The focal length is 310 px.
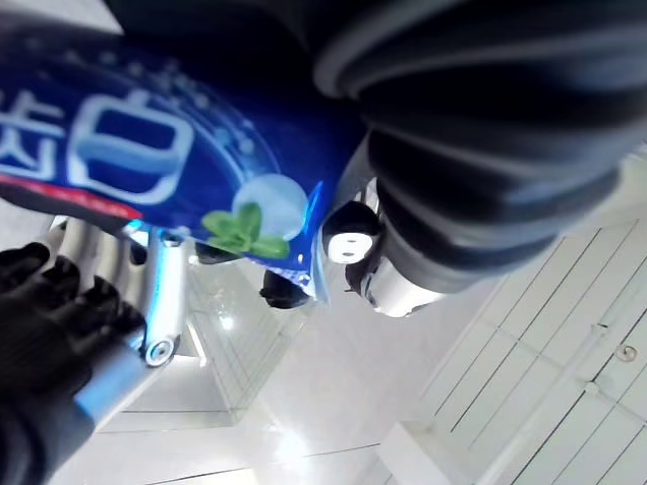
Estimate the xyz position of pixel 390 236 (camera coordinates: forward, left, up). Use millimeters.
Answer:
(132, -29, 2)

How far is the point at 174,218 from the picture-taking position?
0.103m

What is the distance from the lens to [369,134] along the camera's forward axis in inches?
3.08

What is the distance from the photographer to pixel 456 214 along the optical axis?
72 millimetres

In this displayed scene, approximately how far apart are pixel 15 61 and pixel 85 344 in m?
0.129

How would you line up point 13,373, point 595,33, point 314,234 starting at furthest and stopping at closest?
1. point 13,373
2. point 314,234
3. point 595,33

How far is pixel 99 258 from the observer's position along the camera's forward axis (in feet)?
0.576

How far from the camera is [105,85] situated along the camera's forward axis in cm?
9.0

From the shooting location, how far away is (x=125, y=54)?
3.41 inches

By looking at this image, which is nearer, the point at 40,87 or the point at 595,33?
the point at 595,33

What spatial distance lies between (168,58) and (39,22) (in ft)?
0.175

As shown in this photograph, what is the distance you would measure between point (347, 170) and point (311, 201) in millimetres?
13

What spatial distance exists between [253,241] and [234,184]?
0.022 metres

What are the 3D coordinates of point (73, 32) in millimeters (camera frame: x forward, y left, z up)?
(91, 71, 60)

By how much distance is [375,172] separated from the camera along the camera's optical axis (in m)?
0.079

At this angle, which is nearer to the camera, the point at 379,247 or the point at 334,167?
the point at 334,167

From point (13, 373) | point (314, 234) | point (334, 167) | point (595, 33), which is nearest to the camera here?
point (595, 33)

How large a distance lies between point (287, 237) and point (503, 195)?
63mm

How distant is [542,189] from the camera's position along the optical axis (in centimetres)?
6.1

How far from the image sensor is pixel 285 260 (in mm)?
112

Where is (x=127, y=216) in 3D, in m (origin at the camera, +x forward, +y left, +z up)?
(0.106, 0.066, 0.009)

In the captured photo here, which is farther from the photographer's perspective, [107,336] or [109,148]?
[107,336]

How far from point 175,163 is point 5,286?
0.515 feet
